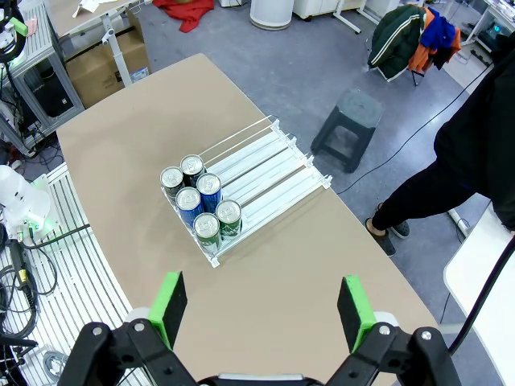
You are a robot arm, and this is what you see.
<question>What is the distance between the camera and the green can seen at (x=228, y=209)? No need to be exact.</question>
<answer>23 in.</answer>
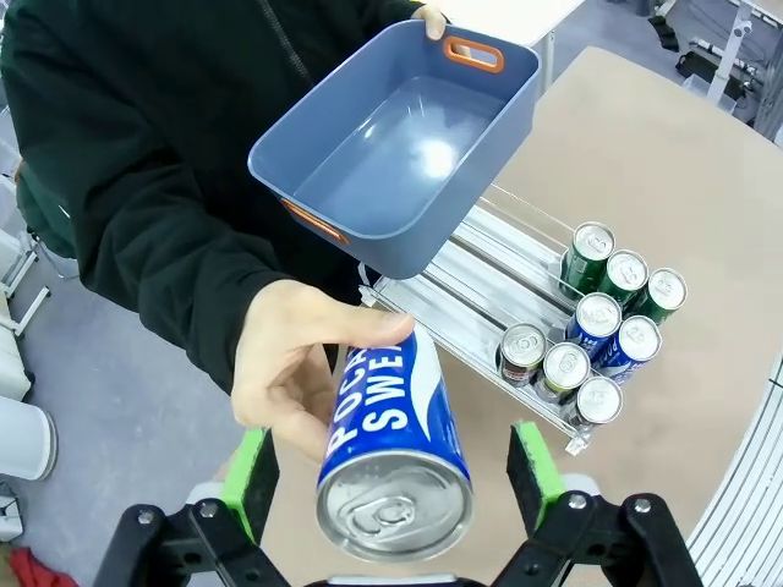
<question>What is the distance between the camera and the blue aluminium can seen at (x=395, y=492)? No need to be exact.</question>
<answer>5 in.</answer>
